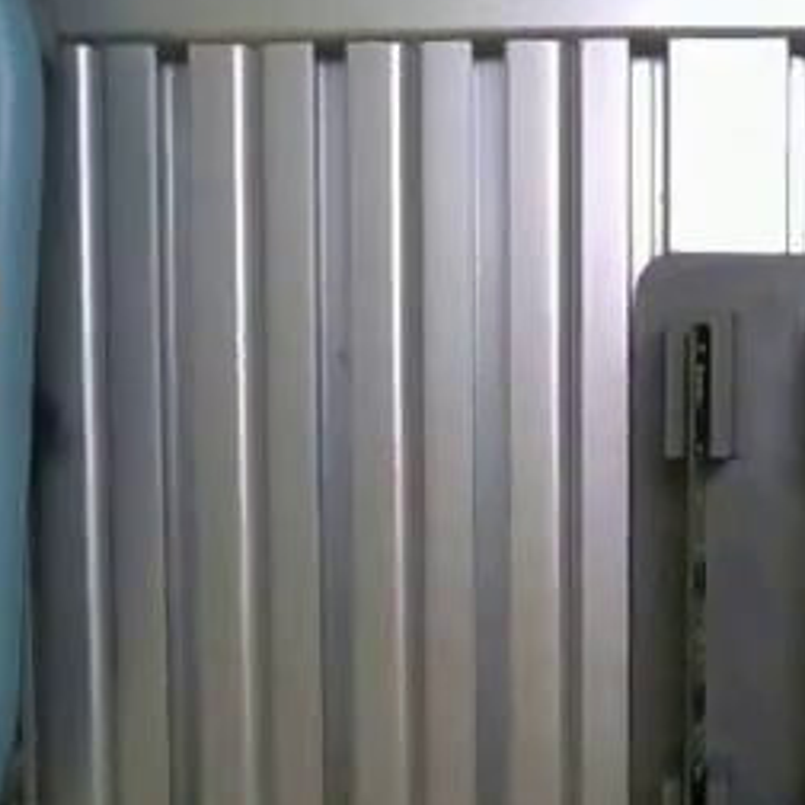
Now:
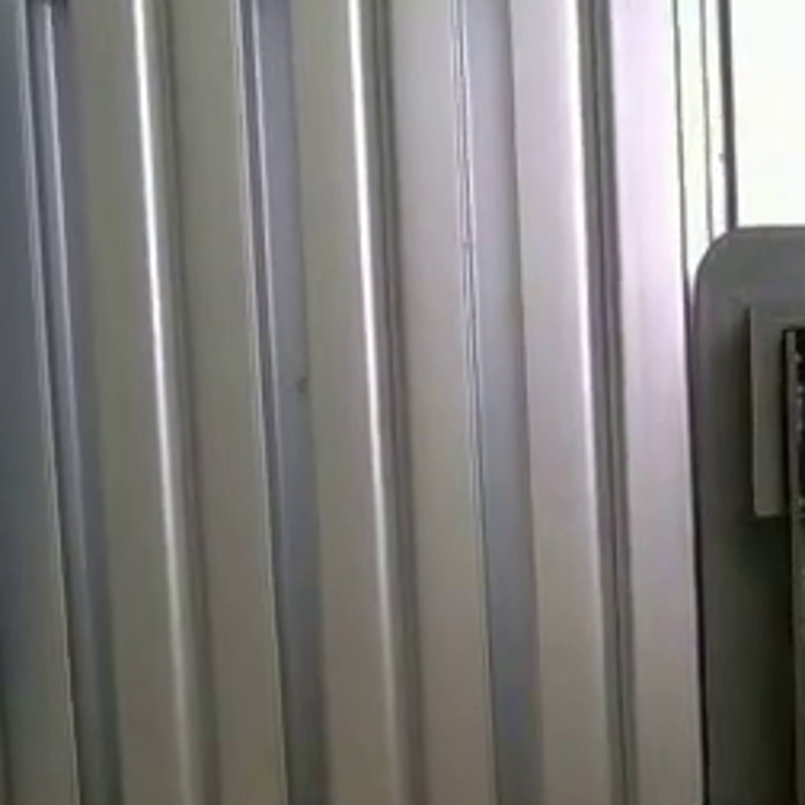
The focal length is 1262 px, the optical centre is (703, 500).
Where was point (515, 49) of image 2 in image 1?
[512, 116]
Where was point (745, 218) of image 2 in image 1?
[675, 245]
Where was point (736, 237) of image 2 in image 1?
[667, 258]
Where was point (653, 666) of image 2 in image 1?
[594, 571]
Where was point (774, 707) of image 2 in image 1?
[680, 603]
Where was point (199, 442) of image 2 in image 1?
[268, 393]
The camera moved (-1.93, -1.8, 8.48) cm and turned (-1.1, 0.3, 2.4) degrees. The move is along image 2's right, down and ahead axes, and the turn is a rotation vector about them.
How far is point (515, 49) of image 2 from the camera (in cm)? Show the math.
Match in image 1: (512, 116)
Lens distortion: small
Without the rotation = (512, 116) rotated by (1.1, -0.3, -2.4) degrees = (488, 98)
Shift in y = 98 - 49 = 49 px
Pixels from centre = 98 - 500 = -402 px
Depth = (focal length × move down - pixels from centre × move ahead) / shift = (1262 × (-1.8) - (-402) × 8.48) / 49 = (-2271.6 - (-3408.96)) / 49 = 1137.36 / 49 = 23.2 cm
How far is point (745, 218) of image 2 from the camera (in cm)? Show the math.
Match in image 1: (675, 245)
Lens distortion: small
Without the rotation = (675, 245) rotated by (1.1, -0.3, -2.4) degrees = (657, 221)
Shift in x = 657 - 745 = -88 px
Pixels from centre = 657 - 703 = -46 px
Depth = (focal length × move right - pixels from centre × move ahead) / shift = (1262 × (-1.93) - (-46) × 8.48) / (-88) = (-2435.66 - (-390.08)) / (-88) = -2045.58 / (-88) = 23.2 cm
